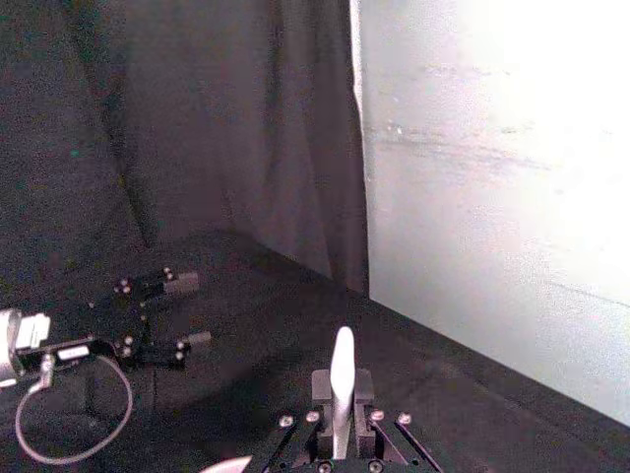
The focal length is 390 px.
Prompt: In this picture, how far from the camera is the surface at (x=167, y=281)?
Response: Around 0.391 meters.

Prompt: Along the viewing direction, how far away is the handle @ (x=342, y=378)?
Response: It's 0.144 meters away.

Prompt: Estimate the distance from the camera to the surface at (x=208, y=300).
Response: Depth: 0.585 meters.

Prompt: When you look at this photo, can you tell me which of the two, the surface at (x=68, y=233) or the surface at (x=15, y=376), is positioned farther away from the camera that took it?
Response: The surface at (x=68, y=233) is more distant.

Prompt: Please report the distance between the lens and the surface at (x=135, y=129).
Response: Close to 0.704 meters.

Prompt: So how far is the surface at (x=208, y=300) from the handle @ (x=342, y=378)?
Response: Approximately 0.475 meters.

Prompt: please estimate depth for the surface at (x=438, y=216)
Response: Roughly 0.772 meters from the viewpoint.

